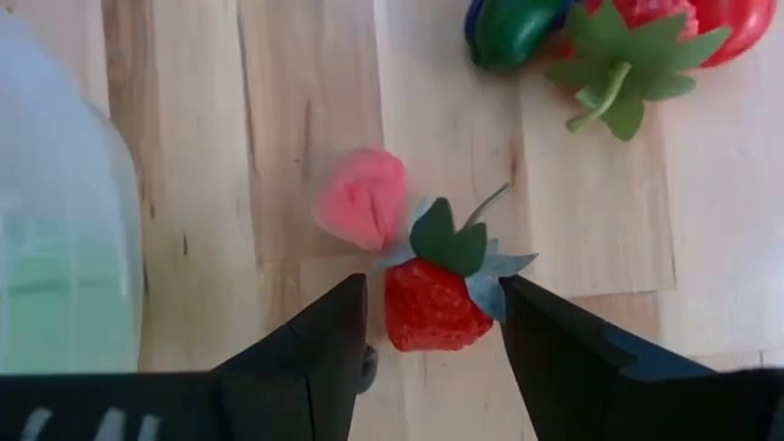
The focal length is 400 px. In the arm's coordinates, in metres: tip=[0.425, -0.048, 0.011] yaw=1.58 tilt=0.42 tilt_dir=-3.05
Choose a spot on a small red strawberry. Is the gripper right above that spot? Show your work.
Small red strawberry: at (429, 304)
Spot straight below the gripper: (436, 290)
Error right in the image ≈ -0.002 m
Error up in the image ≈ -0.003 m
Image right, in the arm's axes = (cos(yaw), sin(yaw)) = (cos(1.58), sin(1.58)) = (-0.009, 1.000)
Image up, in the arm's axes = (-sin(yaw), cos(yaw)) = (-1.000, -0.009)
Move = error right * image right + error up * image up = -0.002 * (-0.009, 1.000) + (-0.003) * (-1.000, -0.009) = (0.003, -0.002) m
New position = tip + move = (0.425, -0.048) + (0.003, -0.002) = (0.428, -0.050) m
Length of the move = sqrt(0.003^2 + (-0.002)^2) = 0.004 m
Lined up (within 0.02 m)? 0.004 < 0.02, so yes
